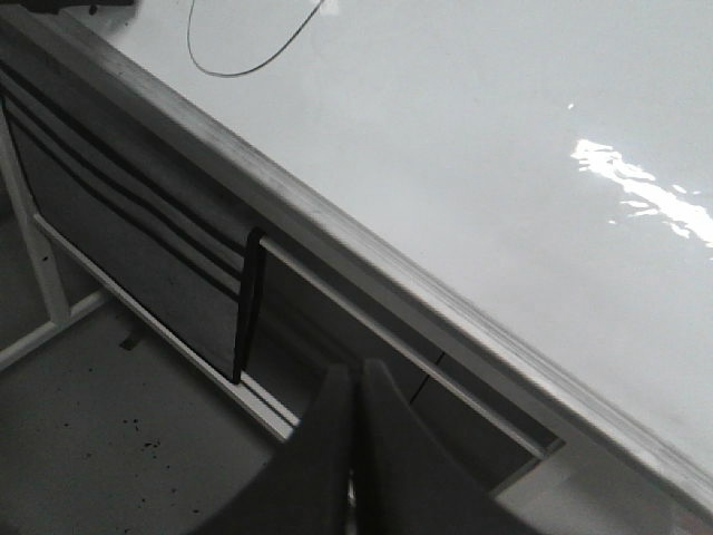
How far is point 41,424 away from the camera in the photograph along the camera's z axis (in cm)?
105.3

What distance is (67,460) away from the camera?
1020 millimetres

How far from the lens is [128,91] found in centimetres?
43.3

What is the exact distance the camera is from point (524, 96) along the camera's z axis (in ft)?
1.042

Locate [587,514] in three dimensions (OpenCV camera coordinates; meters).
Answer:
(0.176, 0.200, 0.427)

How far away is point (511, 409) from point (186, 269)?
1.220 ft

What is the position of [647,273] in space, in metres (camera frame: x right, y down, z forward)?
(0.158, 0.010, 0.303)

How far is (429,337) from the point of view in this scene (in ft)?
1.346

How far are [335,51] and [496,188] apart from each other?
140mm

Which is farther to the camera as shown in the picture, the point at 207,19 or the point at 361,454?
the point at 207,19

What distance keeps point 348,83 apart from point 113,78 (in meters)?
0.205

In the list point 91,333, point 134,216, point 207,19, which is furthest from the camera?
point 91,333

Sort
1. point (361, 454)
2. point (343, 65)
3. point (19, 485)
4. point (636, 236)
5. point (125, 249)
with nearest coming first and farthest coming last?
point (361, 454) < point (636, 236) < point (343, 65) < point (125, 249) < point (19, 485)

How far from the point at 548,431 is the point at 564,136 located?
0.221 meters

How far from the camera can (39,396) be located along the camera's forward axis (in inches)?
42.72

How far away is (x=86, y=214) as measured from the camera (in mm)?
694

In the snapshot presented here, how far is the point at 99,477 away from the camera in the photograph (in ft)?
3.330

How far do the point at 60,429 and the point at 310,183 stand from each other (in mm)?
946

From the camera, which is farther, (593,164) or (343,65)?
(343,65)

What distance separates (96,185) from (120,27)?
0.794 feet

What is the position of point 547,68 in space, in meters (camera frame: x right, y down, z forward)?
(0.105, -0.106, 0.311)

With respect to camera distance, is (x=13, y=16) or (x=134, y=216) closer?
(x=13, y=16)

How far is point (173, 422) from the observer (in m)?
1.104
